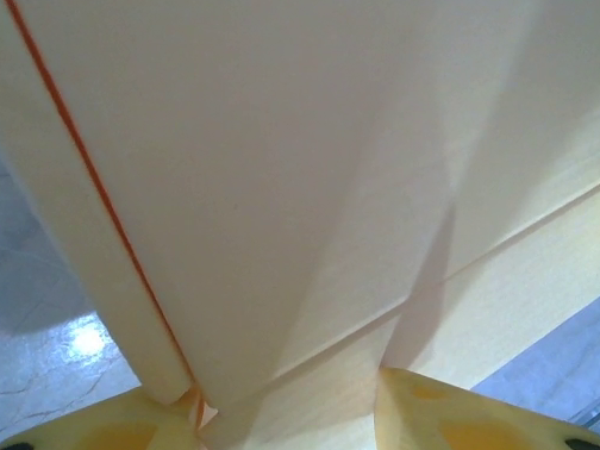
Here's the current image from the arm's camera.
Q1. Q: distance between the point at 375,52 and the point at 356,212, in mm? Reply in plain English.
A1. The vector from the point at 375,52 to the point at 356,212 has a length of 23 mm.

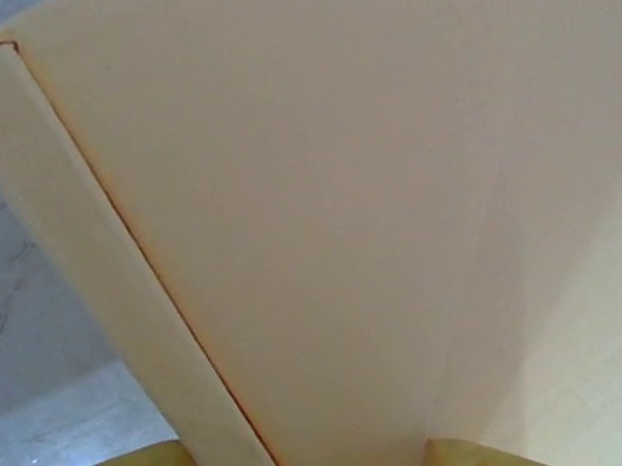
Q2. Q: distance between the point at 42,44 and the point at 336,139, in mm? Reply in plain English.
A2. The vector from the point at 42,44 to the point at 336,139 has a length of 33 mm.

